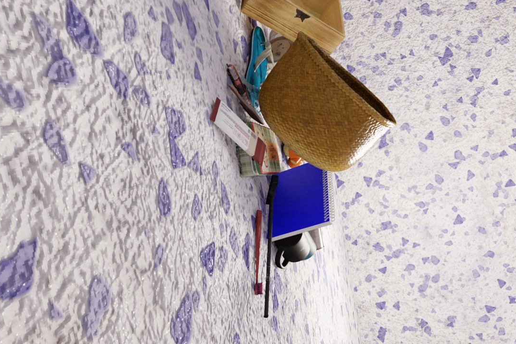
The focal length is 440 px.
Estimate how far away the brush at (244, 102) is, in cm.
95.6
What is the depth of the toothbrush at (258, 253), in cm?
92.9
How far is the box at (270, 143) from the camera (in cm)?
99.3
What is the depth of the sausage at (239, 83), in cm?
96.9
